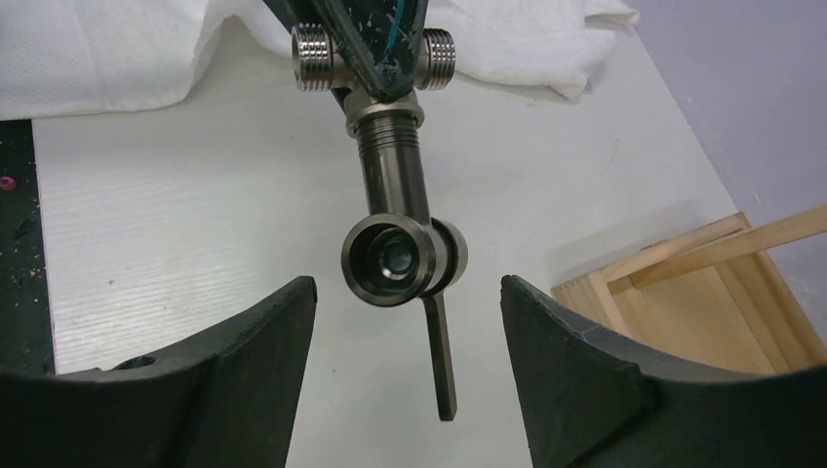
Is the gripper going to be short of the threaded fitting @ x=311, y=39 even after moving 0.027 m in the direction it points?
Answer: Yes
Relative to the TCP, is the threaded fitting @ x=311, y=39 off to the right?
Answer: No
